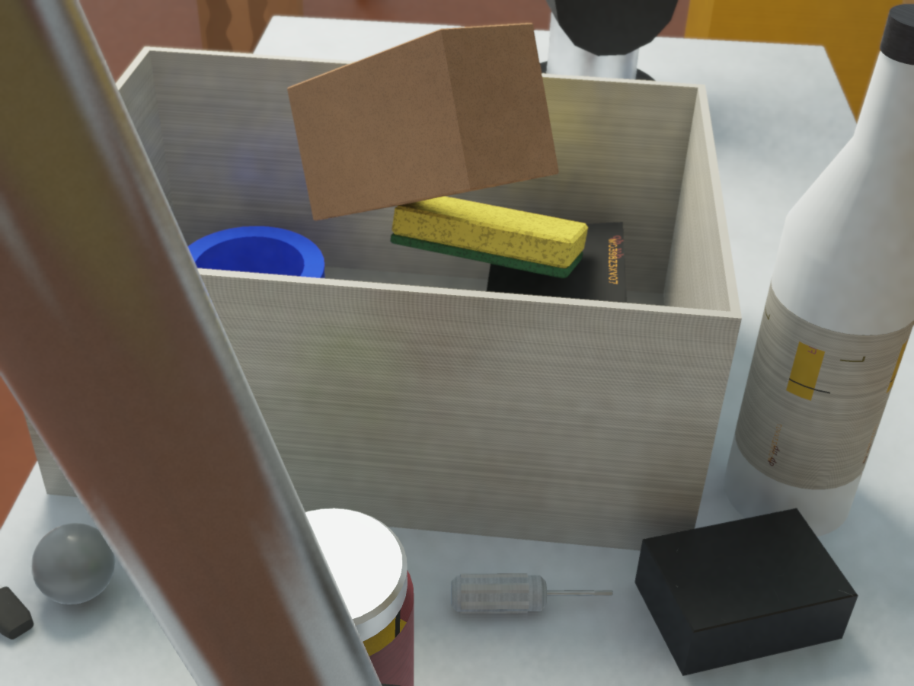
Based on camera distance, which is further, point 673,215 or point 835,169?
point 673,215

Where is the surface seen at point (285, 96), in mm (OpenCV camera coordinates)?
(-119, -170, 781)

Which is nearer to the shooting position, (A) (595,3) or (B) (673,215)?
(B) (673,215)

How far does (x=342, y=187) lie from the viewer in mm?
672

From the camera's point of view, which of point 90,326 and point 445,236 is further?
point 445,236

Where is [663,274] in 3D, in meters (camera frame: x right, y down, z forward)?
(0.153, -0.051, 0.838)

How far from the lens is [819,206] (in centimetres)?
55.8

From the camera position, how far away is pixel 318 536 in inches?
18.28

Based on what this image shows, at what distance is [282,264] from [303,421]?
228mm

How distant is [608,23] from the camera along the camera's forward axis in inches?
37.52

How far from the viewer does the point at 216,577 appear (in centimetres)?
27.2

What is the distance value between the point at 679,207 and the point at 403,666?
43.7 centimetres

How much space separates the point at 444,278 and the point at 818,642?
38.6cm

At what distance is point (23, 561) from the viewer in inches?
24.96

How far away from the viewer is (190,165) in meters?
0.823

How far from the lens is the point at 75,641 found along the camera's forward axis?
0.593 meters

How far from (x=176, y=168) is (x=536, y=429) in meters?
0.375
